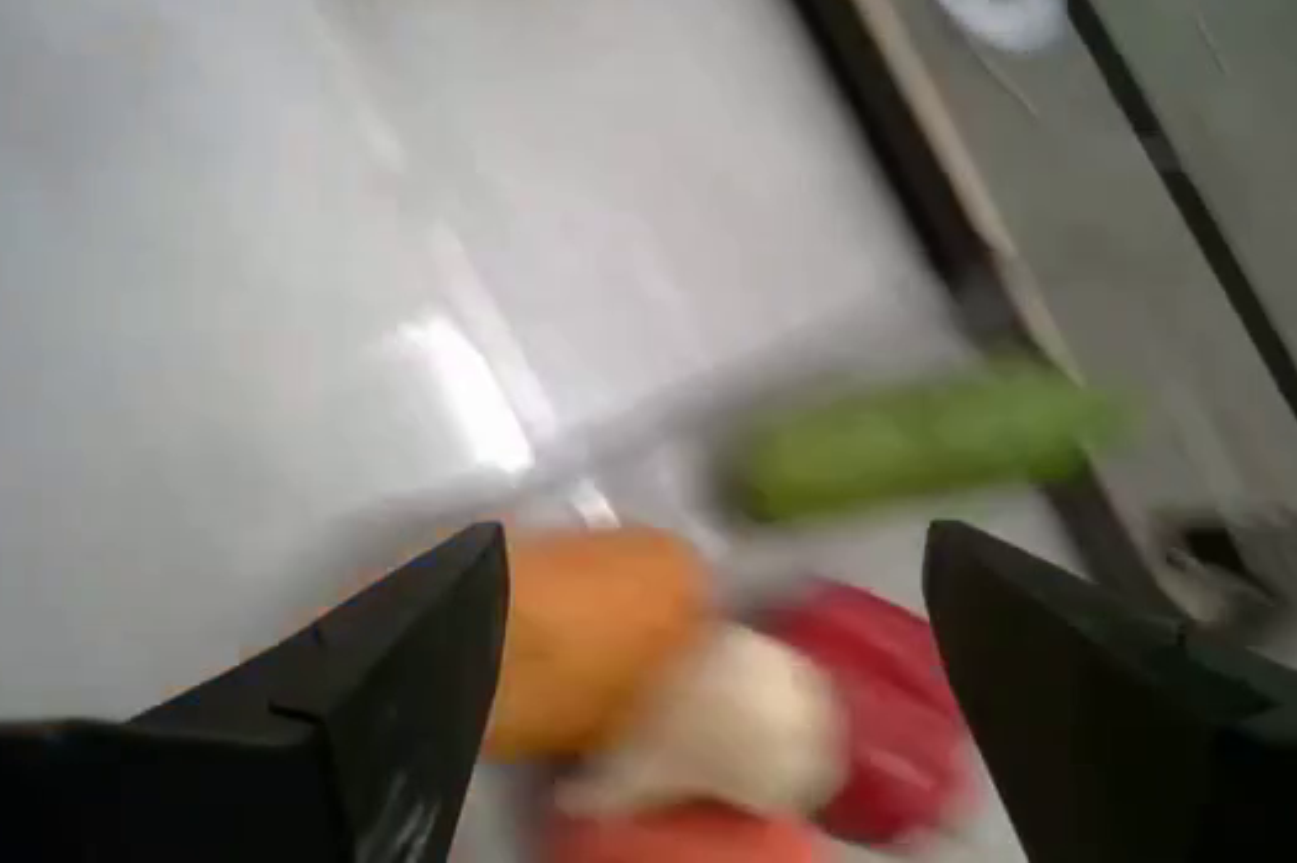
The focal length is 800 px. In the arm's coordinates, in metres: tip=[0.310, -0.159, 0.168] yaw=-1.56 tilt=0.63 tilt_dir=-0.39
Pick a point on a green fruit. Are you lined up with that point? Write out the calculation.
Green fruit: at (992, 427)
Where the gripper would land if lowered vertically: (562, 581)
Offset right in the picture ~ 0.141 m
Offset up in the picture ~ 0.050 m
Picture right, in the arm's axes = (cos(yaw), sin(yaw)) = (cos(-1.56), sin(-1.56)) = (0.011, -1.000)
Picture up, in the arm's axes = (-sin(yaw), cos(yaw)) = (1.000, 0.011)
Move = offset right * picture right + offset up * picture up = 0.141 * (0.011, -1.000) + 0.050 * (1.000, 0.011) = (0.052, -0.140) m
Goal = tip + move = (0.310, -0.159) + (0.052, -0.140) = (0.362, -0.299) m
Distance to move = sqrt(0.052**2 + (-0.140)**2) = 0.149 m
Lined up (within 0.02 m)? 0.149 >= 0.02, so no
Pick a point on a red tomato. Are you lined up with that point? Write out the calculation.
Red tomato: at (679, 827)
Where the gripper would land if lowered vertically: (562, 581)
Offset right in the picture ~ 0.030 m
Offset up in the picture ~ -0.061 m
Picture right, in the arm's axes = (cos(yaw), sin(yaw)) = (cos(-1.56), sin(-1.56)) = (0.011, -1.000)
Picture up, in the arm's axes = (-sin(yaw), cos(yaw)) = (1.000, 0.011)
Move = offset right * picture right + offset up * picture up = 0.030 * (0.011, -1.000) + (-0.061) * (1.000, 0.011) = (-0.061, -0.031) m
Goal = tip + move = (0.310, -0.159) + (-0.061, -0.031) = (0.249, -0.190) m
Distance to move = sqrt((-0.061)**2 + (-0.031)**2) = 0.068 m
Lined up (within 0.02 m)? 0.068 >= 0.02, so no
